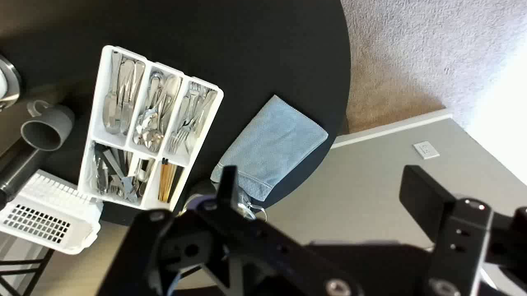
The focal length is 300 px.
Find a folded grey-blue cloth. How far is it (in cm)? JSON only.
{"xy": [272, 144], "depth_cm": 90.2}
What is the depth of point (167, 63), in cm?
75.2
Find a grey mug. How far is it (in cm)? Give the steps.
Pixel: (47, 128)
Edges: (40, 149), (52, 105)
Size in the image = sqrt((52 - 40)^2 + (149 - 105)^2) = 46 px
Real size ≈ 11.2 cm
Distance from the camera = focal length * real size / size in the image = 300 * 11.2 / 46 = 73.0 cm
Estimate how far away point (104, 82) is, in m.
0.745
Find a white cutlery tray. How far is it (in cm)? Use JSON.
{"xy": [119, 144], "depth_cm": 84.2}
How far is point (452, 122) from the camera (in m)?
1.701
